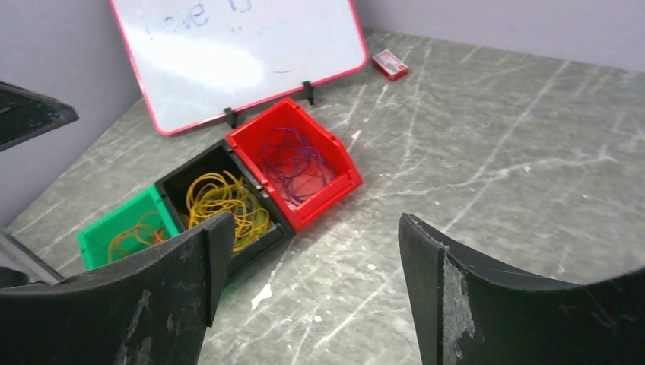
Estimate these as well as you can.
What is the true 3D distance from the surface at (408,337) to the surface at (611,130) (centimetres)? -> 42.8
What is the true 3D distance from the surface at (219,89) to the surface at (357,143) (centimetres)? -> 27.6
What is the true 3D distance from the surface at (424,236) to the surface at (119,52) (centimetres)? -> 79.1
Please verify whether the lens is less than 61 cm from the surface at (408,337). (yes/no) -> Yes
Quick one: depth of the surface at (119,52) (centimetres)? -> 68.1
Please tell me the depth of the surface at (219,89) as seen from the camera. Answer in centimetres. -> 60.7
